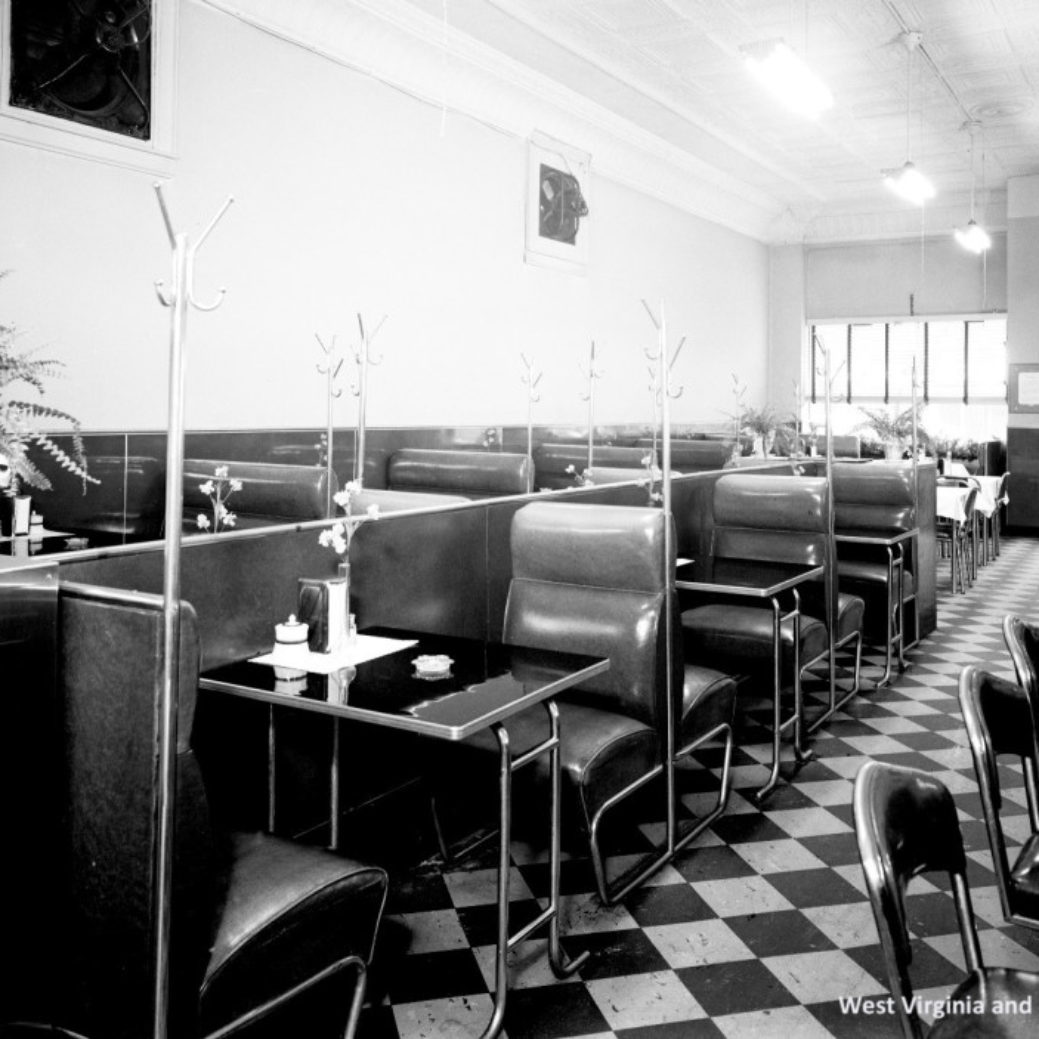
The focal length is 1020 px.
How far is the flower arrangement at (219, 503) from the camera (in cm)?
463.3
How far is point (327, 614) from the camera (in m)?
2.678
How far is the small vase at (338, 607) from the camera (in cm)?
268.2
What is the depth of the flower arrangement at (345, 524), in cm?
285.0
